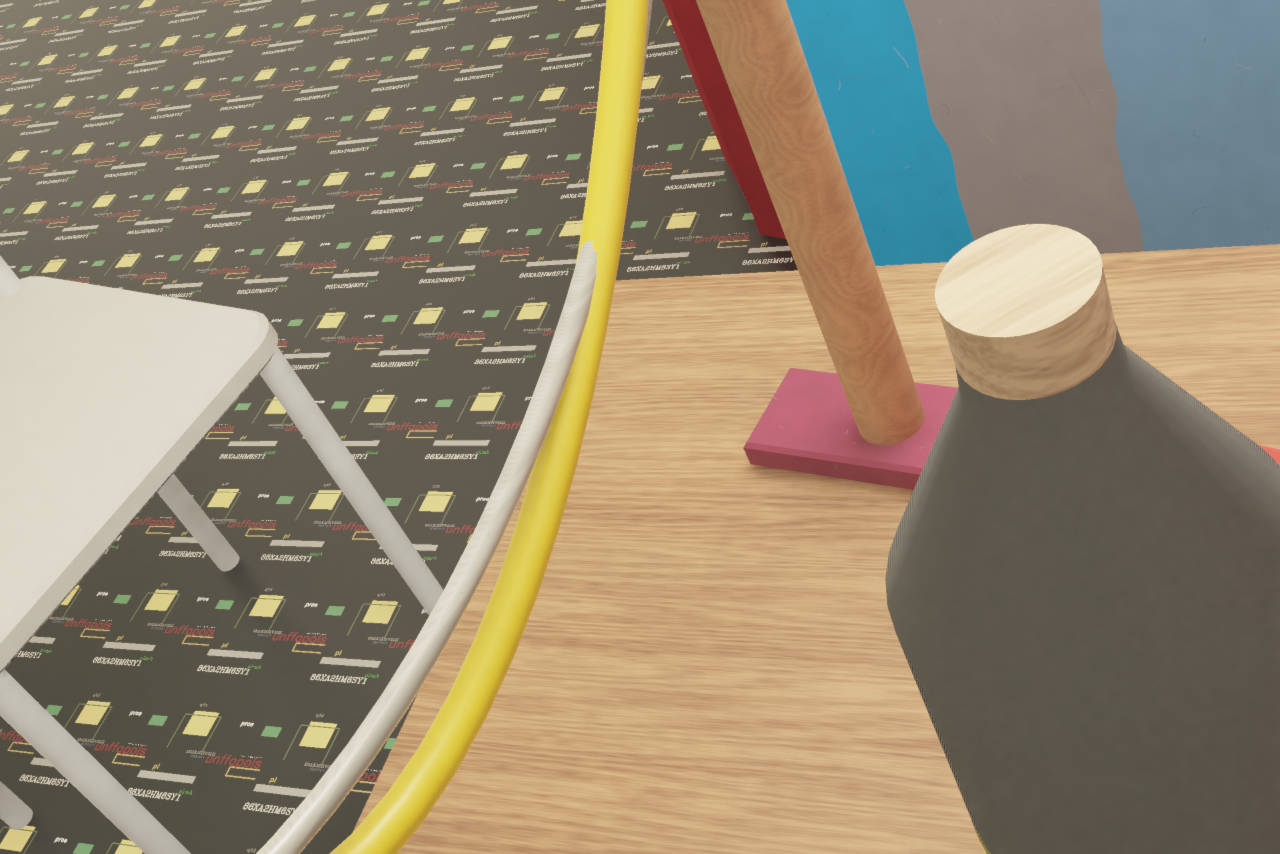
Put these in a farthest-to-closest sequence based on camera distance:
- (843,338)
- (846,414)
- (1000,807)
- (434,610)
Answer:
(846,414) > (843,338) > (434,610) > (1000,807)

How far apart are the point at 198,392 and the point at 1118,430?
50.26 inches

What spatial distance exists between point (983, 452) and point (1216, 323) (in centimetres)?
43.2

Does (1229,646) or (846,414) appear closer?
(1229,646)

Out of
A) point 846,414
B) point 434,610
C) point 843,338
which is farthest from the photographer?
point 846,414

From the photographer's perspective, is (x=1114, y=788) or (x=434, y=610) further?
(x=434, y=610)

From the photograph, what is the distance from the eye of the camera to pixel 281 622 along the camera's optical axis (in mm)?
1934

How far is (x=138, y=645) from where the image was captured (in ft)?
6.547

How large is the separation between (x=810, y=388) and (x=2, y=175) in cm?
268.3

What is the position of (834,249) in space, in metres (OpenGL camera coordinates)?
(0.074, 0.067, -0.627)

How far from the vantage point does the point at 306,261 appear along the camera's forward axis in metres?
2.476

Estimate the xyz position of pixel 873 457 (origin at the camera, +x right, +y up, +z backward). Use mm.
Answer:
(98, -13, -697)

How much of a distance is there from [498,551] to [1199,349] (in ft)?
1.050

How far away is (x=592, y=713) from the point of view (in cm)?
67.3

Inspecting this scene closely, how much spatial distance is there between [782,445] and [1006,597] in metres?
0.404

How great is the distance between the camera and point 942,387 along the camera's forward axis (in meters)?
0.711

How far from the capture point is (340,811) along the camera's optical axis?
1700 mm

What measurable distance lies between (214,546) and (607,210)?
159.0 cm

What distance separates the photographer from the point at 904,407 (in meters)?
0.687

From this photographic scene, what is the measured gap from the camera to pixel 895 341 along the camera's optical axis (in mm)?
670

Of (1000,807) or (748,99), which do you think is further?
(748,99)

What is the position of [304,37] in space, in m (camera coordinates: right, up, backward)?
(-0.614, 0.713, -3.024)

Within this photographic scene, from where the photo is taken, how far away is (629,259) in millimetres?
2192
